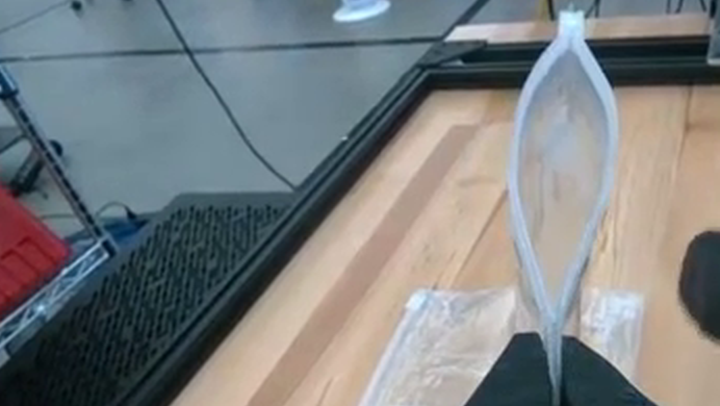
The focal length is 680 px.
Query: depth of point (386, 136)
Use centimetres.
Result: Its depth is about 66.5 cm.
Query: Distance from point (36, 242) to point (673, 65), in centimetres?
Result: Around 112.2 cm.
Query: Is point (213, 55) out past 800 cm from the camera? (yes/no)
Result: No
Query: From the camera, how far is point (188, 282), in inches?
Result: About 32.9 in from the camera.
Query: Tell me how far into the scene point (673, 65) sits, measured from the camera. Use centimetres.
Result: Depth: 60.3 cm.
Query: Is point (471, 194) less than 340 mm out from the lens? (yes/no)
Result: No
